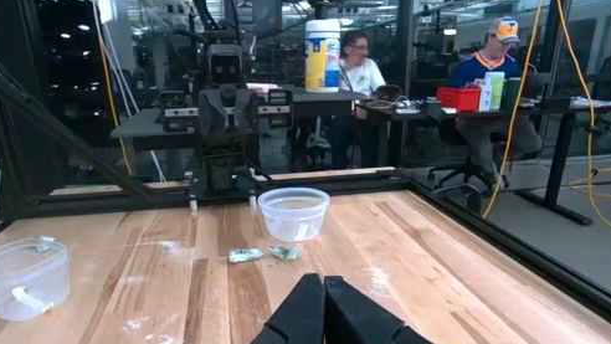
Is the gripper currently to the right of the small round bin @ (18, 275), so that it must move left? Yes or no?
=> Yes.
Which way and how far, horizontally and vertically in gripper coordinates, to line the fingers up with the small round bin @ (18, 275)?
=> Left 0.278 metres, down 0.132 metres.
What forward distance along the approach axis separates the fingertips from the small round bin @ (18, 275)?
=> Approximately 0.252 metres.
